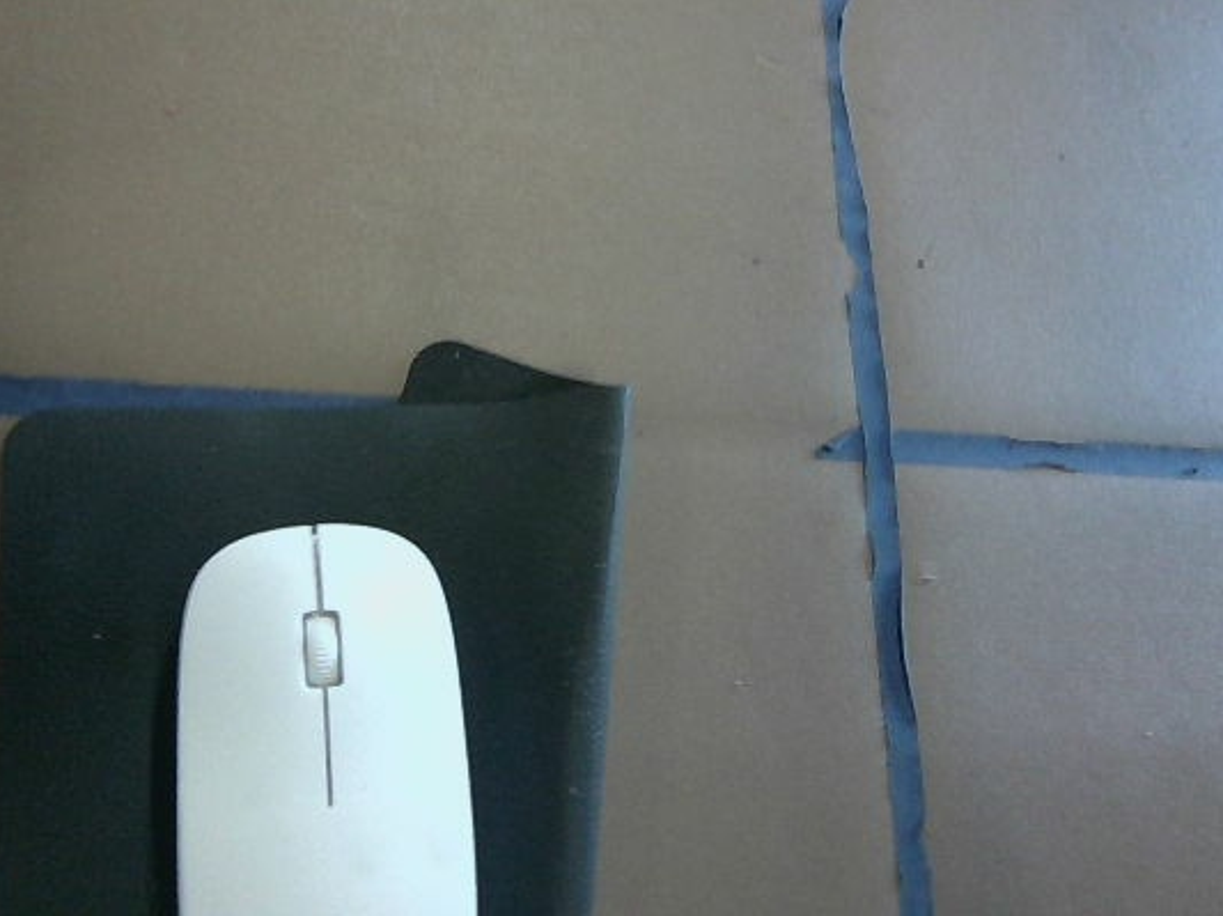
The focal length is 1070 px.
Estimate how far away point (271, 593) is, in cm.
22.2
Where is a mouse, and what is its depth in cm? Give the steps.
Position in the image: (320, 731)
Opposite edges: (177, 719), (462, 719)
Size in pixels = 462 - 177 = 285 px
Real size ≈ 5.7 cm
Depth = focal length * real size / size in pixels = 1070 * 5.7 / 285 = 21.4 cm
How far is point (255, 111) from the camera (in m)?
0.275
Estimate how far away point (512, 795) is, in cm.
23.9
